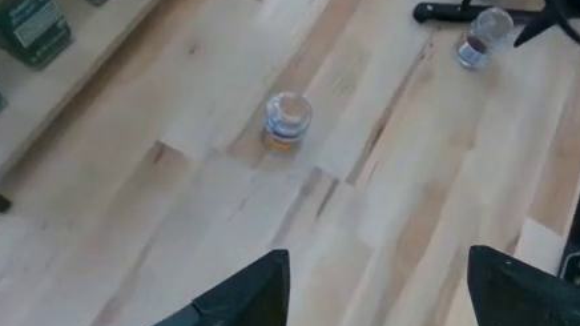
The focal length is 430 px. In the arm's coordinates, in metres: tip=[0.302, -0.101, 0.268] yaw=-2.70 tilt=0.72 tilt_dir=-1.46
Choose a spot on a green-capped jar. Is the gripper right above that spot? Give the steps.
Green-capped jar: pixel (11, 7)
Spot straight below the gripper: (258, 315)
Offset right in the picture: about -0.176 m
Offset up in the picture: about 0.177 m
Picture right, in the arm's axes = (cos(yaw), sin(yaw)) = (cos(-2.70), sin(-2.70)) = (-0.904, -0.427)
Picture up, in the arm's axes = (-sin(yaw), cos(yaw)) = (0.427, -0.904)
Move = offset right * picture right + offset up * picture up = -0.176 * (-0.904, -0.427) + 0.177 * (0.427, -0.904) = (0.235, -0.085) m
Goal = tip + move = (0.302, -0.101) + (0.235, -0.085) = (0.537, -0.186) m
Length of the move = sqrt(0.235^2 + (-0.085)^2) = 0.250 m
Lined up (within 0.02 m)? 0.250 >= 0.02, so no
